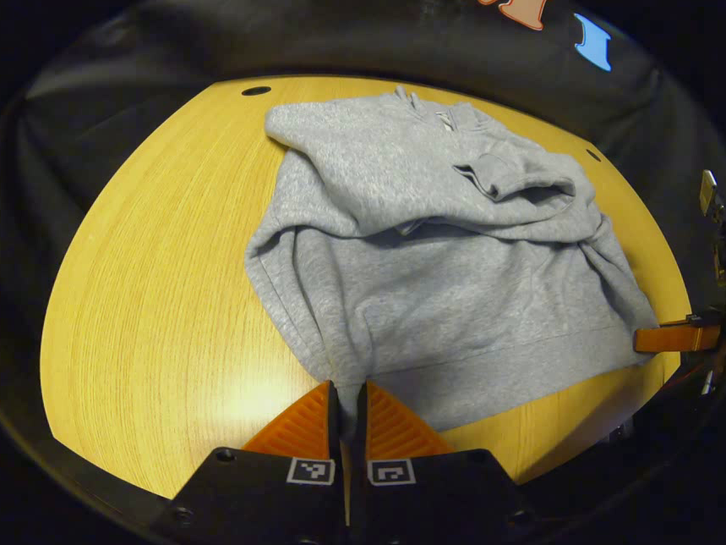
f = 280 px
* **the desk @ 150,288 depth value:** 6.5 inches
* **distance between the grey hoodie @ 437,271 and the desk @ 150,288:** 8.9 inches
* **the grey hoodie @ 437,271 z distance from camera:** 7.7 inches
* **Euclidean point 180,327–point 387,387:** 5.8 inches
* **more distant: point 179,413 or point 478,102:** point 478,102
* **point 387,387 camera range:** 5.8 inches
